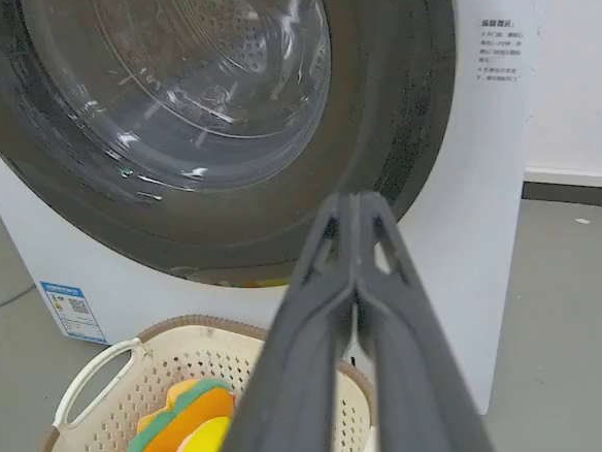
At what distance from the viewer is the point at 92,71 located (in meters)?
0.529

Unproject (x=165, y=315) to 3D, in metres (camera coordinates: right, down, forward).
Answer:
(-0.173, 0.114, 0.681)

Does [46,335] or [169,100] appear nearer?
[169,100]

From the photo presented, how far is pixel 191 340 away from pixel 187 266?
5.07 inches

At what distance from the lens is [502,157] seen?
39.8 centimetres

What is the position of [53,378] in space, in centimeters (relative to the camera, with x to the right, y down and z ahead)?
(-35.8, 21.9, 78.1)

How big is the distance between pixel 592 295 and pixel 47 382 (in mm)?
828

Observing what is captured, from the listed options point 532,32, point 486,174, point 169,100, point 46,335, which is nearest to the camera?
point 532,32

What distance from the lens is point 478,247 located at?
1.512ft

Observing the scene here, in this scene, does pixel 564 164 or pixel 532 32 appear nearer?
pixel 532 32

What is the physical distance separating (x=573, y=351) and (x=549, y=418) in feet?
0.386

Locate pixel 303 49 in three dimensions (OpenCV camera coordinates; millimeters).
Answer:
(2, -157, 440)

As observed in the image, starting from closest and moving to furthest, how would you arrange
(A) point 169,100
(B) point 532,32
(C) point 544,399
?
1. (B) point 532,32
2. (A) point 169,100
3. (C) point 544,399

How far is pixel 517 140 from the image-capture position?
38.5 centimetres

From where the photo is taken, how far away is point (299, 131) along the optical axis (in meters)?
0.468

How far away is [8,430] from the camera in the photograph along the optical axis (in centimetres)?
71.8

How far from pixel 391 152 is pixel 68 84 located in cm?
34.9

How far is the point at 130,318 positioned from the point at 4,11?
1.321 ft

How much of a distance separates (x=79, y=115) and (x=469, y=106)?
0.393m

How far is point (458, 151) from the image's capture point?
40.8 centimetres

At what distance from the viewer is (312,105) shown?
1.489 feet

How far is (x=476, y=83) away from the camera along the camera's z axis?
14.49 inches

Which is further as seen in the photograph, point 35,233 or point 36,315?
point 36,315
